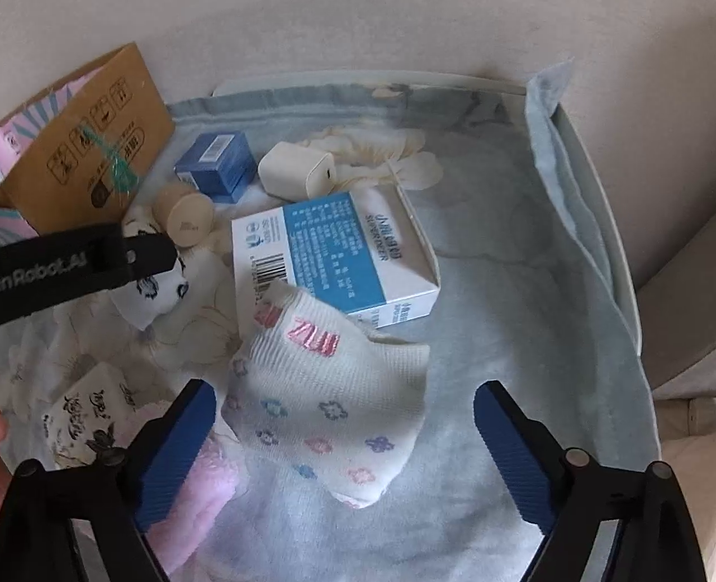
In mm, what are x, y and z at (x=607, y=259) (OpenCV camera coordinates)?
(105, -13, 115)

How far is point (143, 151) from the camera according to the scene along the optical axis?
0.210 metres

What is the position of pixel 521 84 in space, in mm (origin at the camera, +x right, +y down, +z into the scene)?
(112, -137, 180)

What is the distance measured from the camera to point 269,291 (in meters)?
0.107

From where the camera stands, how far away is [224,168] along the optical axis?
174 mm

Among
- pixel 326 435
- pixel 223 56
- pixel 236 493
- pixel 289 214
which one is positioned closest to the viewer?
pixel 326 435

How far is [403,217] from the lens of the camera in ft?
0.478

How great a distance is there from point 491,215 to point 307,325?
0.413ft

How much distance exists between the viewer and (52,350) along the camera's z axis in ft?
0.497

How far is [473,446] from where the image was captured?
0.120 m

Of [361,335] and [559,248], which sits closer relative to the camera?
[361,335]

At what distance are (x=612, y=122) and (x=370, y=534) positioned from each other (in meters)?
0.291

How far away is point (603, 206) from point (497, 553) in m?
0.154

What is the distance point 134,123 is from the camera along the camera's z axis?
0.630ft

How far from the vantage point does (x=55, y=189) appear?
13.3 cm

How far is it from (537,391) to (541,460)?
0.069 metres

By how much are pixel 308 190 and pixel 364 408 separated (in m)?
0.118

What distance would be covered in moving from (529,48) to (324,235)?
7.05 inches

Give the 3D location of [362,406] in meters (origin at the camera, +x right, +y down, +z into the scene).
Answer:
(0.002, 0.034, 0.097)

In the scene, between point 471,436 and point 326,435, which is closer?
point 326,435

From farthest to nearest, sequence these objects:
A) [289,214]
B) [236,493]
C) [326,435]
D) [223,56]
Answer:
[223,56] → [289,214] → [236,493] → [326,435]

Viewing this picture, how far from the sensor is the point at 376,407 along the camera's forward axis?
98mm

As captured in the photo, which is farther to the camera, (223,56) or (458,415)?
(223,56)
